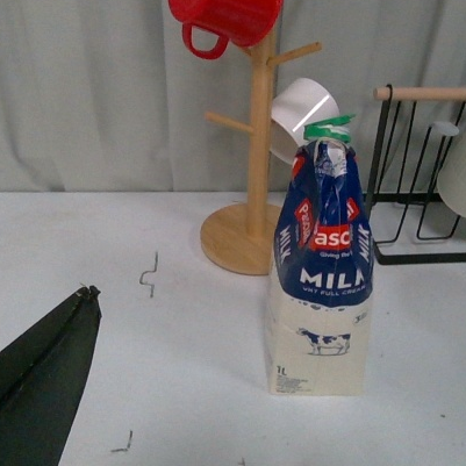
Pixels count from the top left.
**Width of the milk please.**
That'd be about 2.9 inches.

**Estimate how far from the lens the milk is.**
11.2 inches or so.

